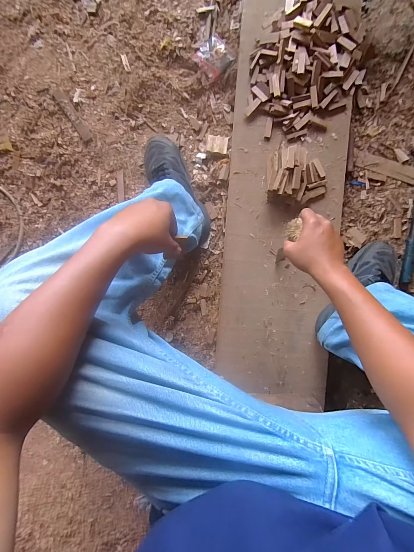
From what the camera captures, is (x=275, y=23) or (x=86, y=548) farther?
(x=86, y=548)

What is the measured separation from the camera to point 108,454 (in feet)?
1.075

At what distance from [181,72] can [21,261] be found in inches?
27.85

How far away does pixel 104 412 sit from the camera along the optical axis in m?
0.298

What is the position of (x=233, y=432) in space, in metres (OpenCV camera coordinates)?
(0.031, 0.179, 0.306)

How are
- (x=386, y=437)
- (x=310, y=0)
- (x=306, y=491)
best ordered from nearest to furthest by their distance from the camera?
(x=306, y=491)
(x=386, y=437)
(x=310, y=0)

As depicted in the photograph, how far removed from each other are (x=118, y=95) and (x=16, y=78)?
0.314 meters

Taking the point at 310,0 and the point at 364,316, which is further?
the point at 310,0

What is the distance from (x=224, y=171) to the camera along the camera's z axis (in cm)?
69.8

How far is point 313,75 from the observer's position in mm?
638

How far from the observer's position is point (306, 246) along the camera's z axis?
17.34 inches

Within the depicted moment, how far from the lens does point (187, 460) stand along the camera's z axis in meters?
0.319

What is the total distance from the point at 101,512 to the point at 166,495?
0.628 m

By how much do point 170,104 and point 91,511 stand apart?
46.58 inches

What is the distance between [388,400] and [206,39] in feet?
3.081

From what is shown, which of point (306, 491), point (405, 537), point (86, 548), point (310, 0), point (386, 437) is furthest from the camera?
point (86, 548)

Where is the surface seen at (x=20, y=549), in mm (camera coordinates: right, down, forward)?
(-528, 775, 754)

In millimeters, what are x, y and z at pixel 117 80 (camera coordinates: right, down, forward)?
(-259, -567, 772)

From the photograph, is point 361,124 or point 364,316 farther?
point 361,124

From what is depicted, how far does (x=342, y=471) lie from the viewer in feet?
0.994

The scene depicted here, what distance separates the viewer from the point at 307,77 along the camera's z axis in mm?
643

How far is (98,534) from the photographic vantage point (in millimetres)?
760

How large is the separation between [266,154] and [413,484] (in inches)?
26.07
